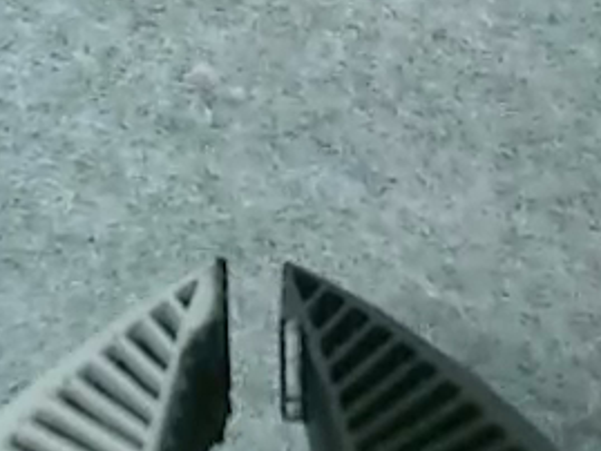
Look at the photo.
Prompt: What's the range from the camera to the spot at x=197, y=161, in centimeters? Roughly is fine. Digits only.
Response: 22

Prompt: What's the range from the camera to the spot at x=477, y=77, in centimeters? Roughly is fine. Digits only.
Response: 24

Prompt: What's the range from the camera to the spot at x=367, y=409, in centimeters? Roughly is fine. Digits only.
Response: 11

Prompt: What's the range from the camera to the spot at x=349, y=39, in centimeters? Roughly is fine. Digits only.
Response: 24

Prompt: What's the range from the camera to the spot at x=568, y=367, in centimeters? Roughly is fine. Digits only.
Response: 22

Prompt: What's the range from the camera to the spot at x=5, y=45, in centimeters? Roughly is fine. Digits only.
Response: 23

